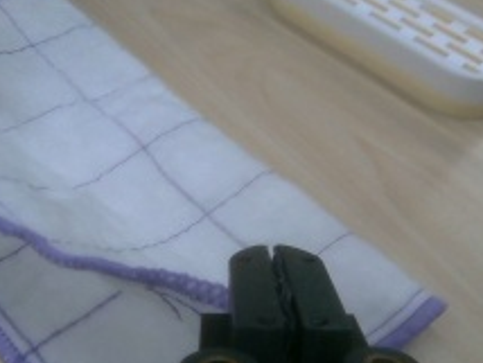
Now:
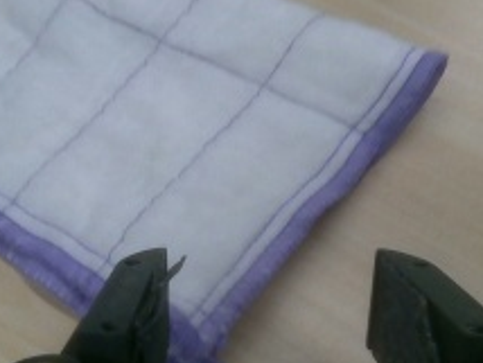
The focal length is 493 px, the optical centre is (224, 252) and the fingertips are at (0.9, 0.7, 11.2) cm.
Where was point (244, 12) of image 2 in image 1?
[285, 210]
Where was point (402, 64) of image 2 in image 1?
[408, 302]
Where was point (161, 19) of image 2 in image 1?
[213, 195]
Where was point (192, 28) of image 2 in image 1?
[237, 211]
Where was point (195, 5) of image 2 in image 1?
[244, 191]
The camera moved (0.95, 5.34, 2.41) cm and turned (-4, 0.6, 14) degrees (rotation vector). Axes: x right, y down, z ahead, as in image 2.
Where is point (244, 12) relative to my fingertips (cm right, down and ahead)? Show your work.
Same point in image 1: (285, 210)
Lens distortion: small
Corrected for the turn = (285, 210) rotated by (4, -0.6, -14) degrees = (264, 162)
Disparity in y = 162 - 12 = 150 px
Pixels from centre = 162 - 252 = -90 px
Depth = (focal length * move down - pixels from centre * move ahead) / disparity = (493 * 5.34 - (-90) * 2.41) / 150 = (2632.62 - (-216.9)) / 150 = 2849.52 / 150 = 19.0 cm
Right of the camera = (x - centre x) * depth / focal length = (244 - 224) * 19.0 / 493 = 0.8 cm
Down from the camera = (y - centre y) * depth / focal length = (12 - 252) * 19.0 / 493 = -9.2 cm
From the fingertips = (right, down, depth) - fingertips = (0.8, -9.2, 19.0) - (0.9, 0.7, 11.2) = (-0.1, -9.9, 7.8) cm
Is that point where the fingertips would close? no
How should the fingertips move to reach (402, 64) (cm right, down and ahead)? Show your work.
Same point in image 1: (408, 302)
Lens distortion: small
Corrected for the turn = (408, 302) rotated by (4, -0.6, -14) degrees = (404, 223)
Disparity in y = 223 - 64 = 159 px
Pixels from centre = 223 - 252 = -29 px
Depth = (focal length * move down - pixels from centre * move ahead) / disparity = (493 * 5.34 - (-29) * 2.41) / 159 = (2632.62 - (-69.89)) / 159 = 2702.51 / 159 = 17.0 cm
Right of the camera = (x - centre x) * depth / focal length = (402 - 224) * 17.0 / 493 = 6.1 cm
Down from the camera = (y - centre y) * depth / focal length = (64 - 252) * 17.0 / 493 = -6.5 cm
From the fingertips = (right, down, depth) - fingertips = (6.1, -6.5, 17.0) - (0.9, 0.7, 11.2) = (5.2, -7.2, 5.8) cm
Is that point where the fingertips would close? no
